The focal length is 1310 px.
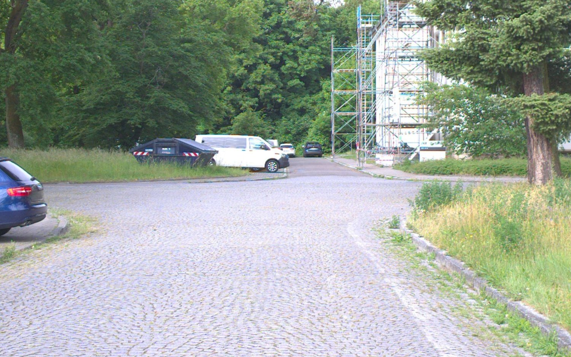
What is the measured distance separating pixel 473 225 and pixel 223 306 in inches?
336

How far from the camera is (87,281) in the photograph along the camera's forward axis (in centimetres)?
1454

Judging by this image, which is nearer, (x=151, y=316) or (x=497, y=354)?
(x=497, y=354)

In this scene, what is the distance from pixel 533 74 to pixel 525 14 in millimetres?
2253

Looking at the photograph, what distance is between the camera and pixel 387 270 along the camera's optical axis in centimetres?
1621

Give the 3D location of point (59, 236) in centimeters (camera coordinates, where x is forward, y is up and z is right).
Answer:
(2289, -100, -395)

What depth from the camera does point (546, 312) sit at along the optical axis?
38.0 feet

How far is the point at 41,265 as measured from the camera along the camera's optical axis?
17.3 m

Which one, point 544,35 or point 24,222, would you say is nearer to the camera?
point 24,222

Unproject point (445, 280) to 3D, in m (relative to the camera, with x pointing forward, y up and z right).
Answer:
(15.45, -1.20, 1.89)

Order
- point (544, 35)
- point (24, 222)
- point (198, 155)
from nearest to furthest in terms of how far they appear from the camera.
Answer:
point (24, 222), point (544, 35), point (198, 155)

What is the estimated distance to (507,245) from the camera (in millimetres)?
14886

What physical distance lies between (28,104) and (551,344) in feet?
212

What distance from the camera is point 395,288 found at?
553 inches

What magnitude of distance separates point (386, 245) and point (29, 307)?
8.70 meters

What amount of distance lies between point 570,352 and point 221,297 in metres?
4.10

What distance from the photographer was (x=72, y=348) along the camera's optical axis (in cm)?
960

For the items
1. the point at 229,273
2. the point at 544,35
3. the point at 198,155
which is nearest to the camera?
the point at 229,273

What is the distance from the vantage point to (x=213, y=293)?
13271 mm

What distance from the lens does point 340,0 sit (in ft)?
103

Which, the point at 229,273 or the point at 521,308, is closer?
the point at 521,308

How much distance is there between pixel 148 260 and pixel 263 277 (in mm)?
2614

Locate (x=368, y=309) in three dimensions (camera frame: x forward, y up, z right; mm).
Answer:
(12268, -1221, 773)
